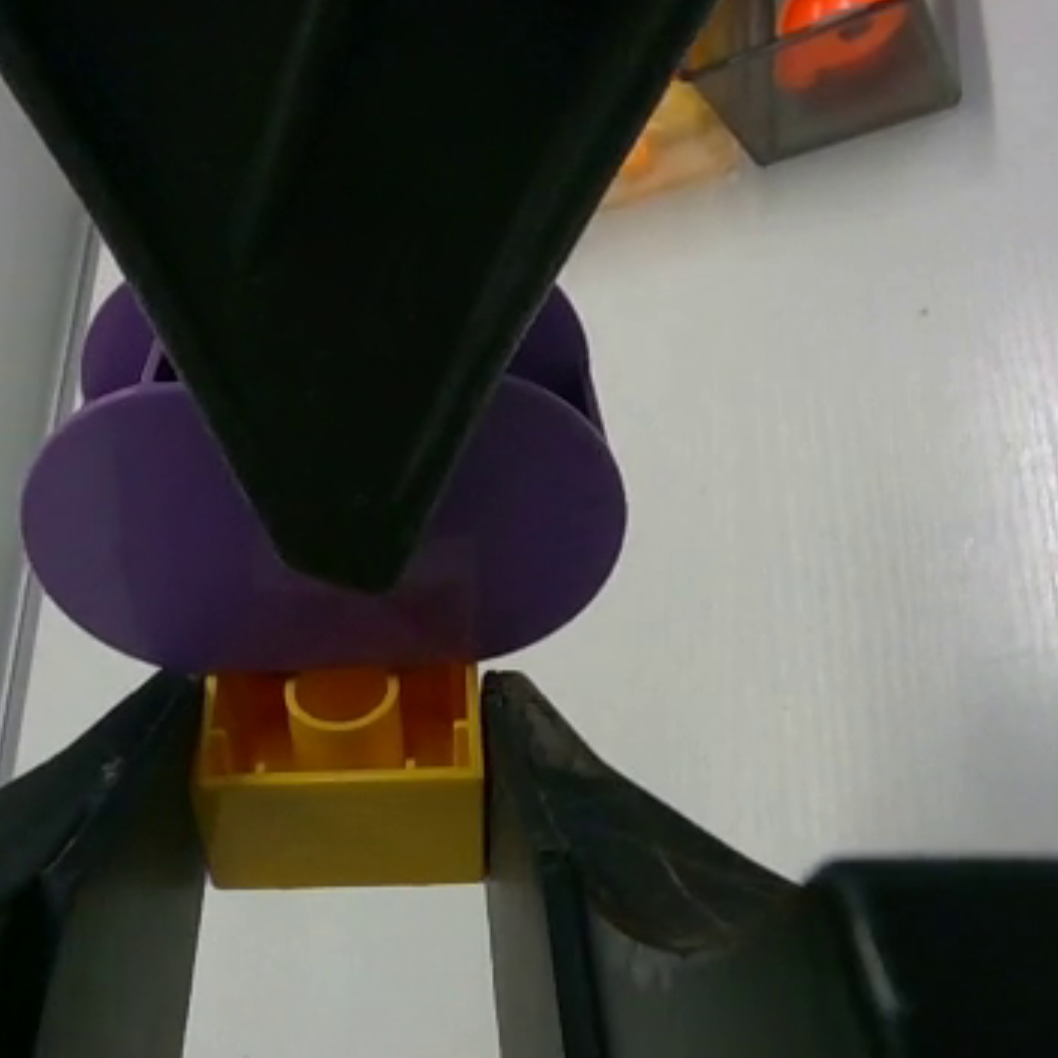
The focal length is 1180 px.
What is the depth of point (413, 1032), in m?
0.416
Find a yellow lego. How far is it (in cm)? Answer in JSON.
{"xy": [338, 776], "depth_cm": 12.8}
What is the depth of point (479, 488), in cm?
12.2
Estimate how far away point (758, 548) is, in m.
0.392
